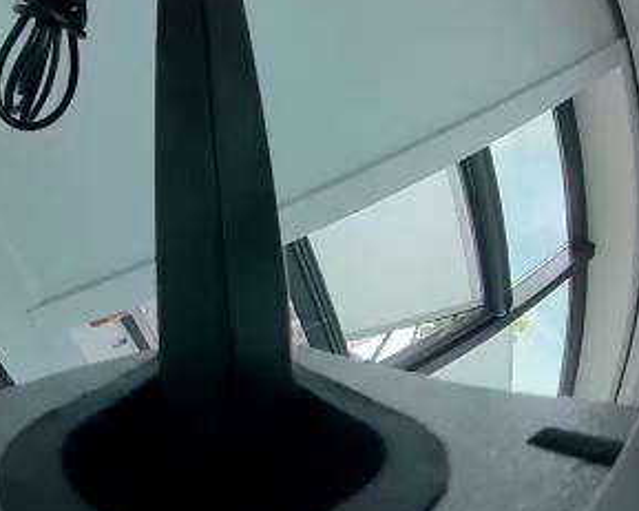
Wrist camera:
The surface at <297, 14> is at a depth of 0.698 meters.
The range from the camera to the surface at <390, 335> is 1.619 meters.
The direct distance between the surface at <297, 14> and the surface at <36, 224> works out to 0.875 meters.
From the lens, the surface at <401, 56> is about 0.827 meters away.
As the crow flies, the surface at <452, 248> to the surface at <401, 56> is 0.940 meters.
The distance of the surface at <390, 335> from the surface at <489, 173> is about 0.807 meters.
